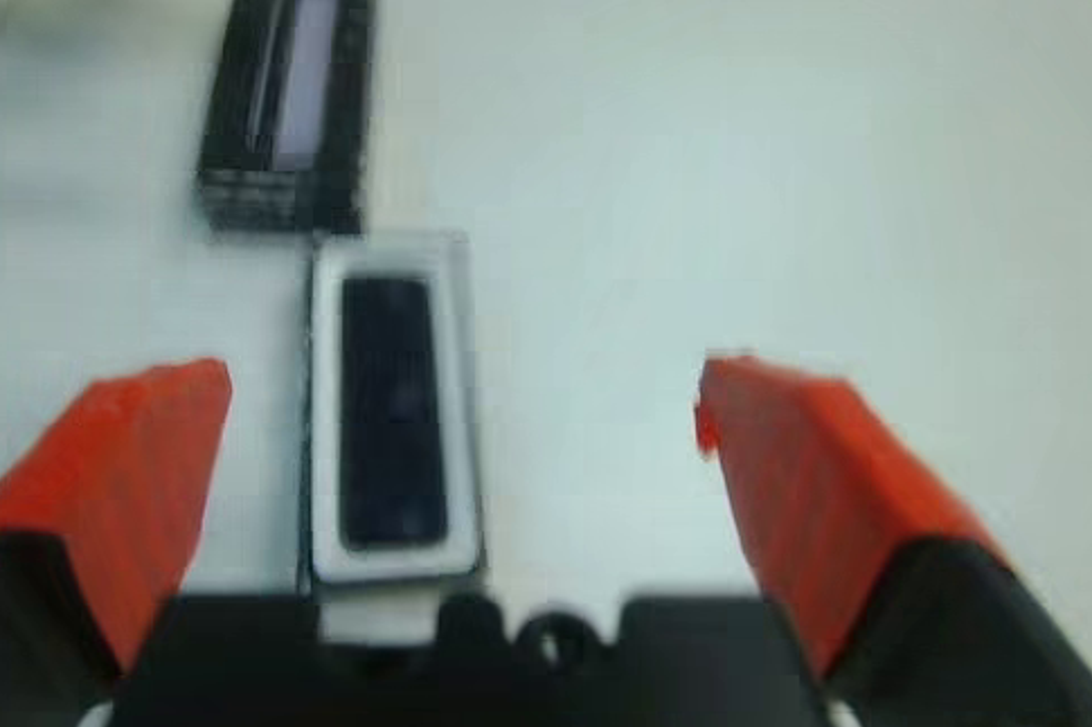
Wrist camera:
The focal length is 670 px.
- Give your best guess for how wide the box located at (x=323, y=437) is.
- 4.6 centimeters
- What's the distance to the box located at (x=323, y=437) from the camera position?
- 17.9 centimeters
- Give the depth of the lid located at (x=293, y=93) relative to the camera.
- 22.1 centimeters
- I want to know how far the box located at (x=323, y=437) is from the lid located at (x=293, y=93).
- 12.2 centimeters
